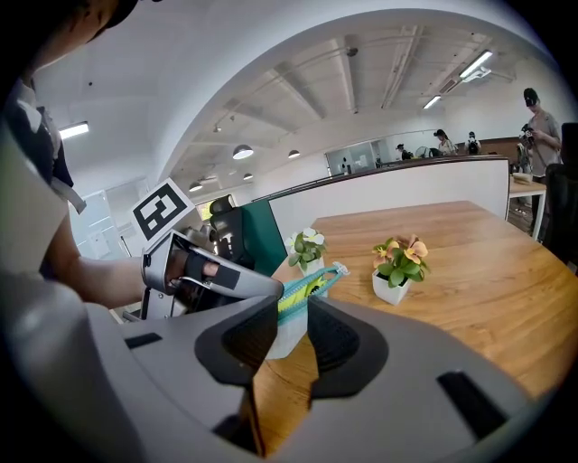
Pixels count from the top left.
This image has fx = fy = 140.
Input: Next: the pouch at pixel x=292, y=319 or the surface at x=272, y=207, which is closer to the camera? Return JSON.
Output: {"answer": "pouch at pixel x=292, y=319"}
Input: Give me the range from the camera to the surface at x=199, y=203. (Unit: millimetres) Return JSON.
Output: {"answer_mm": 4991}
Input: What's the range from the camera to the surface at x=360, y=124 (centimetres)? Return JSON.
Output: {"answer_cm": 407.2}
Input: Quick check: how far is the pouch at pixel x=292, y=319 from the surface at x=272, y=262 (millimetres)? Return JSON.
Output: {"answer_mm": 1209}
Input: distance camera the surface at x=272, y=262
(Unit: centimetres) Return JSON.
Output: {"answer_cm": 130.6}
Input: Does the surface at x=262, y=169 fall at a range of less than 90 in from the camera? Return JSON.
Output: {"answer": false}
